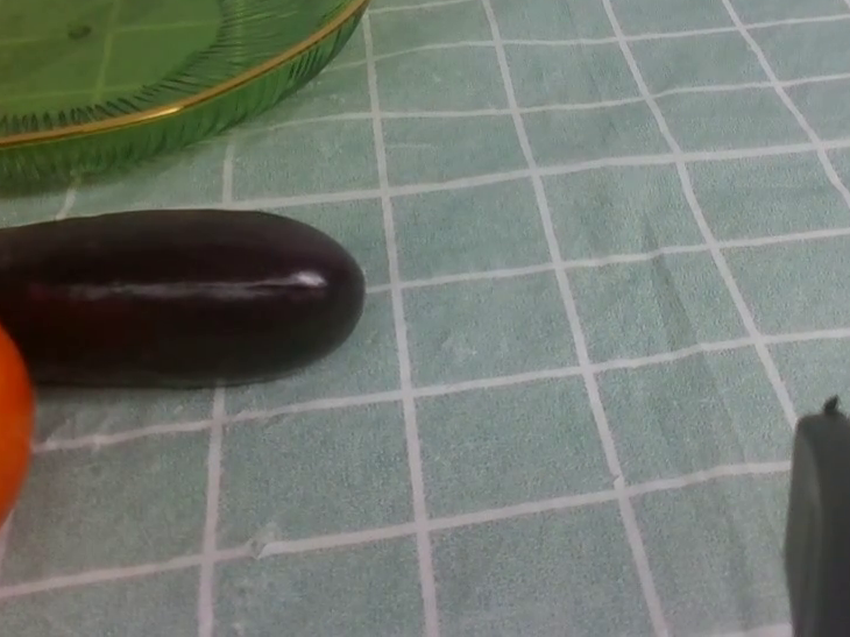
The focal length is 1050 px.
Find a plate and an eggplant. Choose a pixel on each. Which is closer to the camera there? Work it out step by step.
Plate: at (71, 19), depth ≈ 41.9 cm
Eggplant: at (118, 292), depth ≈ 25.8 cm
Depths: 25.8 < 41.9
Closer: eggplant
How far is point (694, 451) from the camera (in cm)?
26.5
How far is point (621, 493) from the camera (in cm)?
25.6
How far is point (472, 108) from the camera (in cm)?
37.3
